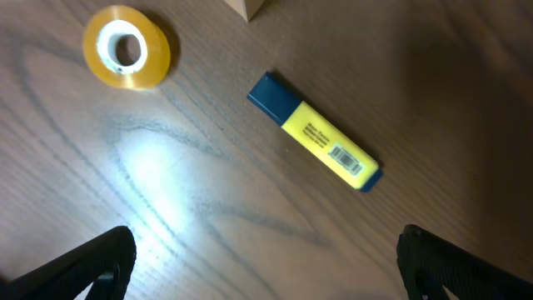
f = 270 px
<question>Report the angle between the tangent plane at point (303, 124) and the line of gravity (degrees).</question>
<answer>88</answer>
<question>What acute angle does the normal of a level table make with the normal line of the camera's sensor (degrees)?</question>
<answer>7</answer>
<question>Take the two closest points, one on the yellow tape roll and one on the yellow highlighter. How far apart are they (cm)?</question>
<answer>6.3</answer>
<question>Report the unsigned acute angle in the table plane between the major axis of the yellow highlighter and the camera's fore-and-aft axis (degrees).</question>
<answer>50</answer>
